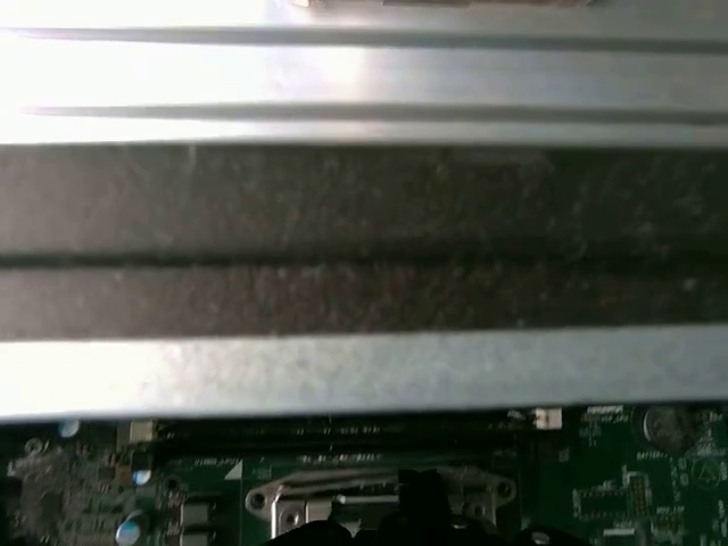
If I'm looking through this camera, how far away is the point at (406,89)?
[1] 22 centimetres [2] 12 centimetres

[1]

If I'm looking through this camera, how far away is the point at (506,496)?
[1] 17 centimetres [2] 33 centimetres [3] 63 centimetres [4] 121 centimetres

[1]

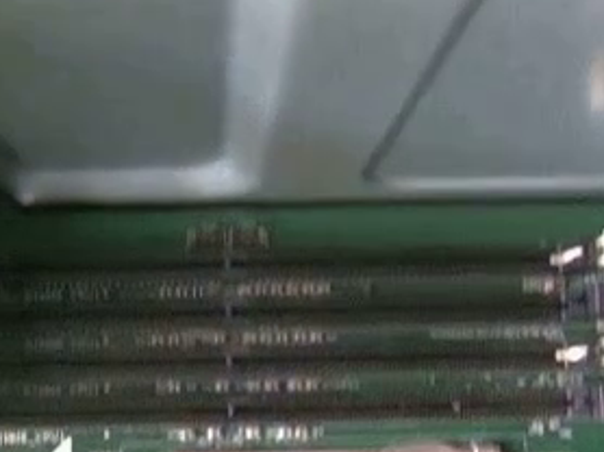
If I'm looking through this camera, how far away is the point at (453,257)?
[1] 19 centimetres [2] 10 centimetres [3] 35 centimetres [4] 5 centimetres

[1]

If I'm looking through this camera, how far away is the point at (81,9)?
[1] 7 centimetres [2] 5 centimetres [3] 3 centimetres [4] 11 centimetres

[4]

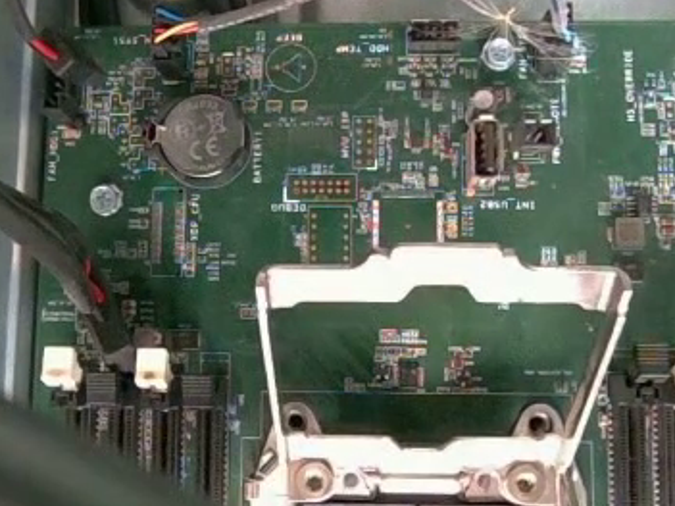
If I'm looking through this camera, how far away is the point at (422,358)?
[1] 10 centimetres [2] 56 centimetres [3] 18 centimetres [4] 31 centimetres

[3]

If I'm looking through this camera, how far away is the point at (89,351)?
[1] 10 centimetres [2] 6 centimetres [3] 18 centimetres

[3]

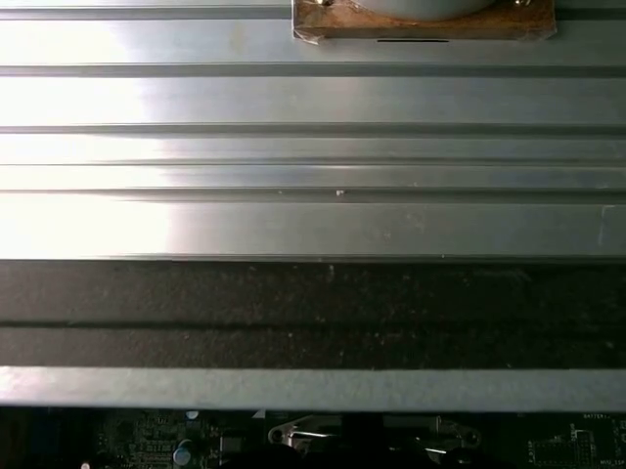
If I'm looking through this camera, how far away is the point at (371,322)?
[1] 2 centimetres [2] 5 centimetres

[2]

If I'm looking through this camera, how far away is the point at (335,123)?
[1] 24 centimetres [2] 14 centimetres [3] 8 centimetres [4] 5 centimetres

[1]

